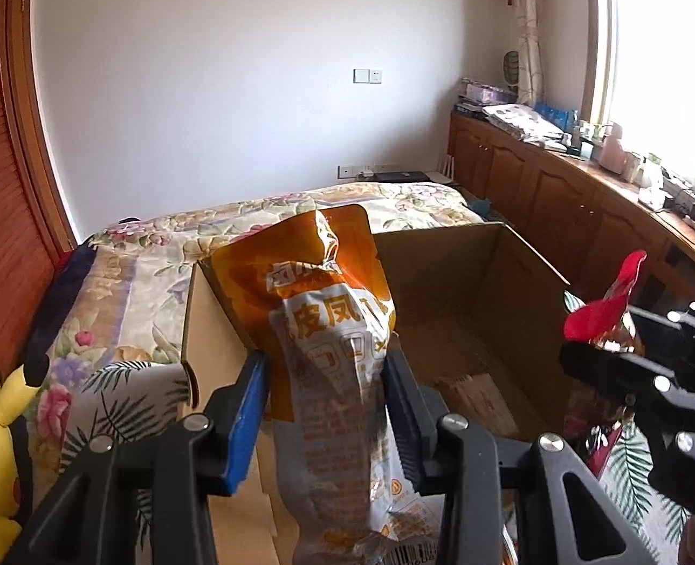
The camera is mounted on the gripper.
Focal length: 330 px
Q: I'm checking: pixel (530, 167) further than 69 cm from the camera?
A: yes
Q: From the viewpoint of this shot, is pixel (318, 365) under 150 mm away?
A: yes
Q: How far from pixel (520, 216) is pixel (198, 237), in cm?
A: about 152.1 cm
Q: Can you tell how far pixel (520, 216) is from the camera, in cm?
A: about 155.8 cm
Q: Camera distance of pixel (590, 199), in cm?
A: about 108.9 cm
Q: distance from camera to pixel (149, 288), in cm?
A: about 76.0 cm
